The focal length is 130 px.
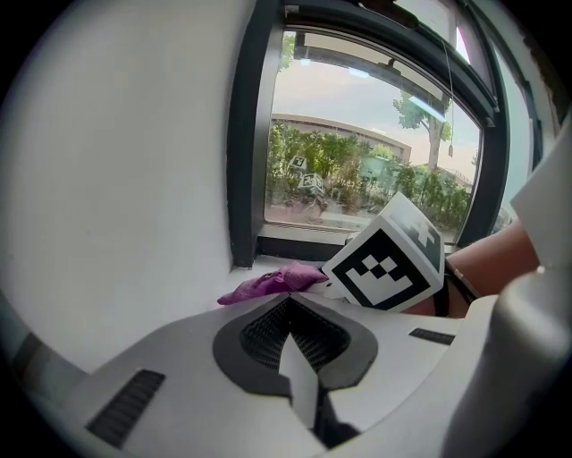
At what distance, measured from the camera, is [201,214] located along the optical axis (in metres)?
0.153

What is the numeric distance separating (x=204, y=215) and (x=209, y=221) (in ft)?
0.052

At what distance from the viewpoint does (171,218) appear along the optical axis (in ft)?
0.340

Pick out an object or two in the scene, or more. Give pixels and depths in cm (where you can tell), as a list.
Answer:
- marker cube (384,264): 7.3 cm
- glass (357,90)
- low building (340,130)

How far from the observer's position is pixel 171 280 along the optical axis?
10.4 centimetres

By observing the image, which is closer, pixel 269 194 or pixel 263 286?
pixel 263 286

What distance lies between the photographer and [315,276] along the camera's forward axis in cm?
17.9

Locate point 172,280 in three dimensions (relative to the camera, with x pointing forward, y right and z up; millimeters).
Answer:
(106, -115, -52)

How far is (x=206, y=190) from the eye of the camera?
15.7 cm

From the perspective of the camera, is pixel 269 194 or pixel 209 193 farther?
pixel 269 194

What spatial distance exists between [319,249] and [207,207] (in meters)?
0.241

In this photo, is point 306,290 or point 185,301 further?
point 306,290

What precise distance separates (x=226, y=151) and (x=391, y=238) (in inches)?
9.03

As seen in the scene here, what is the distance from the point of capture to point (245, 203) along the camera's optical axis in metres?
0.217

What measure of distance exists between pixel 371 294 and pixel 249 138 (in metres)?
0.234

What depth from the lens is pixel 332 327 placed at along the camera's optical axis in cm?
6.1

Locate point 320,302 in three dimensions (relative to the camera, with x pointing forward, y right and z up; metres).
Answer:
(0.087, 0.023, -0.053)

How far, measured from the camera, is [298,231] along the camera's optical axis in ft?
1.130
